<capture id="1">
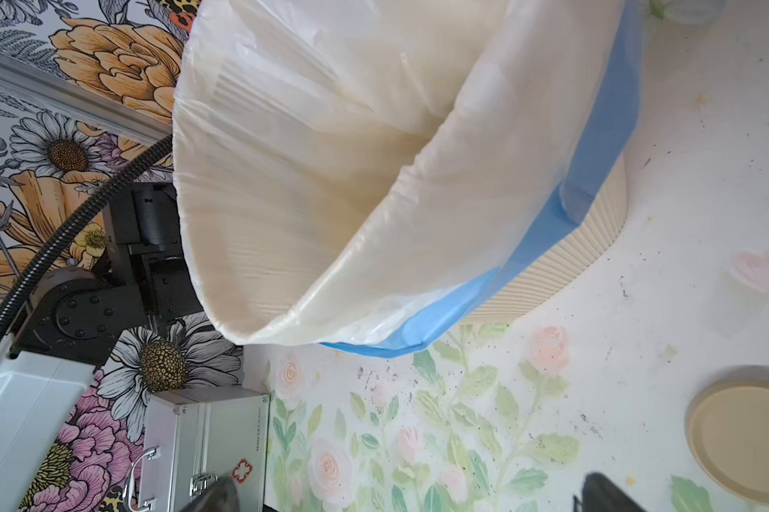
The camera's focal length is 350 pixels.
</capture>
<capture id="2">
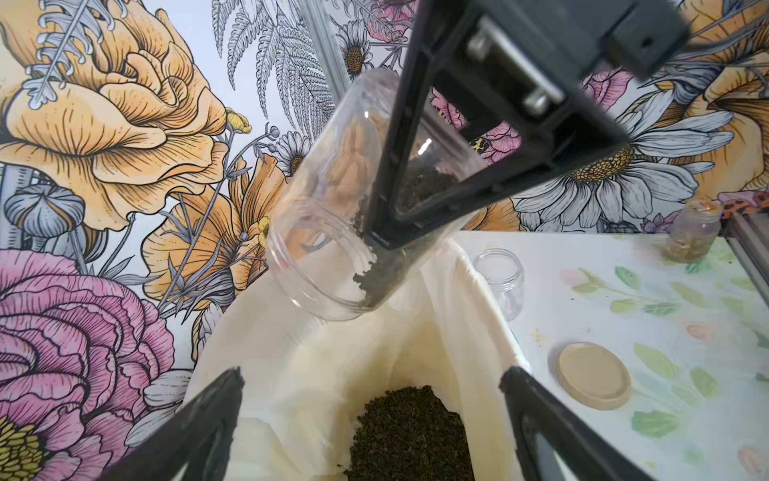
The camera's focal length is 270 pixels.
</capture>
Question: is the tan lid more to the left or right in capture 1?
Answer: Right.

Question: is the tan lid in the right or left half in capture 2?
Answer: Right.

